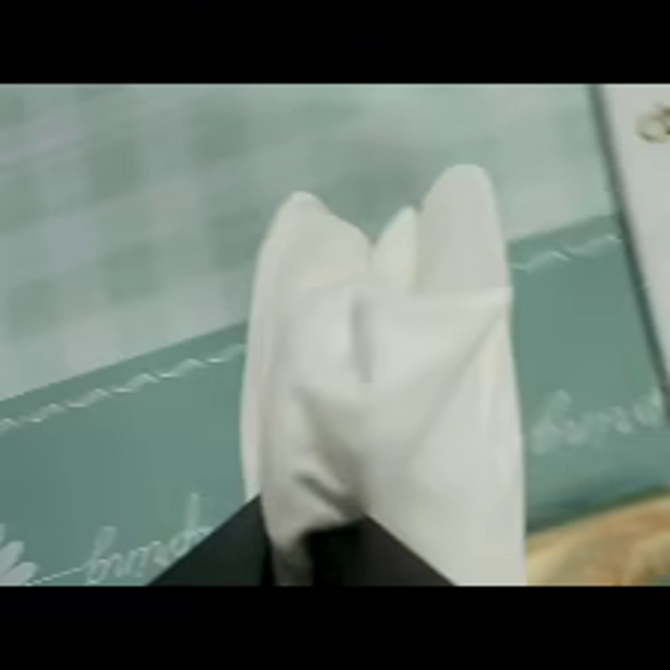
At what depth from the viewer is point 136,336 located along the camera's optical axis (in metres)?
0.505

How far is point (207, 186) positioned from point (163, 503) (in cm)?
23.3

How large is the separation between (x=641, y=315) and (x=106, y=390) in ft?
1.234

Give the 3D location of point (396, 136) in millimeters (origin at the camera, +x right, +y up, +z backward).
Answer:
(75, 168, -488)

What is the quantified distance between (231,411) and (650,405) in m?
0.282

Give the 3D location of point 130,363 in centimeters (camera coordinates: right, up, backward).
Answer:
(-11.8, 0.7, -50.4)

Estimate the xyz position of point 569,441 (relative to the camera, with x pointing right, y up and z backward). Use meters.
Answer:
(0.186, -0.046, -0.458)

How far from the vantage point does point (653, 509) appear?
16.75 inches

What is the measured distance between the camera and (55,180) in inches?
20.49

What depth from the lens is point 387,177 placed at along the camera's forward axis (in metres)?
0.487

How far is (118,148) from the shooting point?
20.32 inches

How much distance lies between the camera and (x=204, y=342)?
496mm

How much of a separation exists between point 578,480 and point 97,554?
33.6 centimetres

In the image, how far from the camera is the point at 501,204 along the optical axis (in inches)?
18.77

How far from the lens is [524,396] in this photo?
464mm

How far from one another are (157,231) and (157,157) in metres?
0.057

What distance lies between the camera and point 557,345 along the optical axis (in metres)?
0.464

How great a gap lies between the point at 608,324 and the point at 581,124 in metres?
0.139
